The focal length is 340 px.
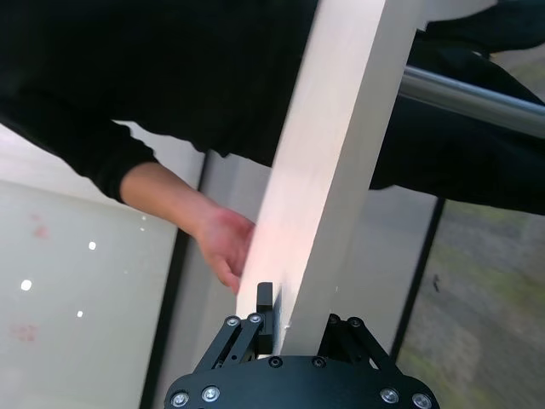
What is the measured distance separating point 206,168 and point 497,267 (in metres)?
1.048

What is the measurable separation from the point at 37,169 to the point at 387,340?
1597 mm

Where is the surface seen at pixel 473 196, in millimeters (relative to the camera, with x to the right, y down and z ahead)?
(412, -23, 665)

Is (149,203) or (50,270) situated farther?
(50,270)

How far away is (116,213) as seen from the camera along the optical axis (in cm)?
128.8

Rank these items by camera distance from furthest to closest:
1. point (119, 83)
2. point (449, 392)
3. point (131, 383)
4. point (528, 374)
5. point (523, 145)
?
point (131, 383) > point (449, 392) > point (528, 374) > point (523, 145) > point (119, 83)

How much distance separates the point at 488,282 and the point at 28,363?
1755 mm

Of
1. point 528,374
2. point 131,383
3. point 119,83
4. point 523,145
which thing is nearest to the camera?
point 119,83

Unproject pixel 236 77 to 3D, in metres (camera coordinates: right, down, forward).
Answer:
(-0.052, -0.212, 0.540)

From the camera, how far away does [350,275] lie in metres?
1.428

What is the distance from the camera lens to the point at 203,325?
54.51 inches

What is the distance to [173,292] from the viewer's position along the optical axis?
4.424 feet

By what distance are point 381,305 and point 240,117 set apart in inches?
46.81

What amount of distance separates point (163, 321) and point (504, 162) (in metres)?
1.272

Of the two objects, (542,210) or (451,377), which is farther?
(451,377)

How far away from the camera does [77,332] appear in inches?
52.86

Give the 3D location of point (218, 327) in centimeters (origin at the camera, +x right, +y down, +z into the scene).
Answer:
(-21.0, 50.1, 139.7)

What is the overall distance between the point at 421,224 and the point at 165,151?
3.589 ft

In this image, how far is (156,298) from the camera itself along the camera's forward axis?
1348mm

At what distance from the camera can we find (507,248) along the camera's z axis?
103.3 centimetres

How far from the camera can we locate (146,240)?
1.312 m

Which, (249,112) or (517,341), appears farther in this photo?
(517,341)

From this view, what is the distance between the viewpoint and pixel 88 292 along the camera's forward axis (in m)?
1.323
